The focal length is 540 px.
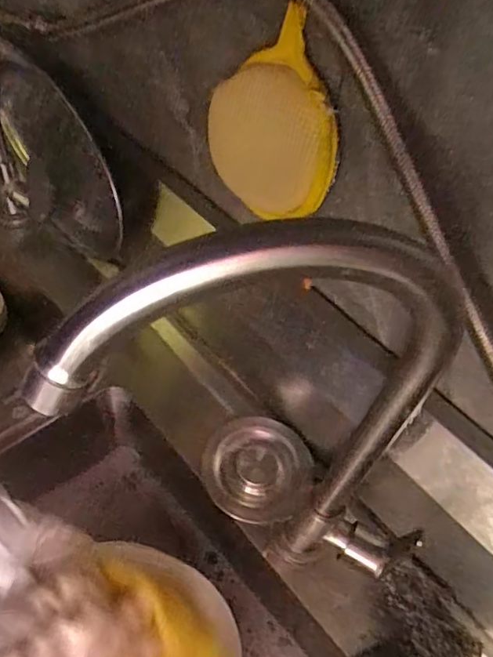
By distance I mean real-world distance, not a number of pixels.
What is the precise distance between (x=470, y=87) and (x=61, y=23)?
369 millimetres

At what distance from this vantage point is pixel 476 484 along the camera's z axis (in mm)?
331

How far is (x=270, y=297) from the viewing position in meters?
0.407

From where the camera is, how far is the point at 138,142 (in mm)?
491

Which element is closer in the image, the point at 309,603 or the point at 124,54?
the point at 309,603

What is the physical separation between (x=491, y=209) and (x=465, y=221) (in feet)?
0.046

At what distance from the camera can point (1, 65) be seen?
19.24 inches

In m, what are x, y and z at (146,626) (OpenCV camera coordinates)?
(-0.070, 0.207, 0.363)

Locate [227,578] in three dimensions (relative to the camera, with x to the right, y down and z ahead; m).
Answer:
(-0.019, 0.232, 0.493)

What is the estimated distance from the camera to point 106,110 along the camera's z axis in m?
0.489

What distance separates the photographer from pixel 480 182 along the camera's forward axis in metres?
0.270

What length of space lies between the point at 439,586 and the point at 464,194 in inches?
10.59

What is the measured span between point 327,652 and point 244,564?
0.098m

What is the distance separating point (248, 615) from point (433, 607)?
17.4 cm

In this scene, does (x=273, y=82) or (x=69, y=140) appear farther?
(x=69, y=140)

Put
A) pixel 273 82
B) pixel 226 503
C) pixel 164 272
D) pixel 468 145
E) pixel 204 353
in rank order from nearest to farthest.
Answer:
pixel 164 272, pixel 468 145, pixel 273 82, pixel 226 503, pixel 204 353

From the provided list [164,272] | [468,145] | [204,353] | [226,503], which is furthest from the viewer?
[204,353]

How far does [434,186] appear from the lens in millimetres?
286

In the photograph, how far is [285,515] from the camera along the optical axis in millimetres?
407

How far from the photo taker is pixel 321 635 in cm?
45.9

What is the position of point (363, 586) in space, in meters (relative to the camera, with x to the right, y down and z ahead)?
(0.081, 0.182, 0.385)

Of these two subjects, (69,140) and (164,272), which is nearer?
(164,272)

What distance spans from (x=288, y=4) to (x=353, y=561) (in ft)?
1.098
